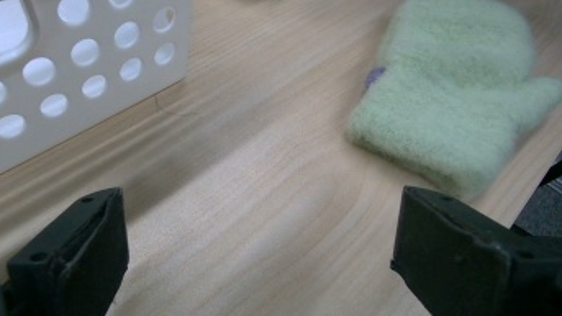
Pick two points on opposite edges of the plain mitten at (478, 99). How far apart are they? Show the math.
True size: about 7.9 cm
Edge pixels: (380, 47), (533, 129)
Size in pixels = sqrt((533 - 380)^2 + (129 - 47)^2) = 174 px
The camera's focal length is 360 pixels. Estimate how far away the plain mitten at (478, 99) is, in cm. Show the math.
Distance from the camera = focal length * true size / size in pixels = 360 * 7.9 / 174 = 16.3 cm
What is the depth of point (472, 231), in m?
0.068
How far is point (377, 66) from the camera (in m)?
0.175
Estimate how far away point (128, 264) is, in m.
0.113
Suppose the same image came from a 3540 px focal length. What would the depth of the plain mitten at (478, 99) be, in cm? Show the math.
Distance from the camera = focal length * true size / size in pixels = 3540 * 7.9 / 174 = 160.7 cm
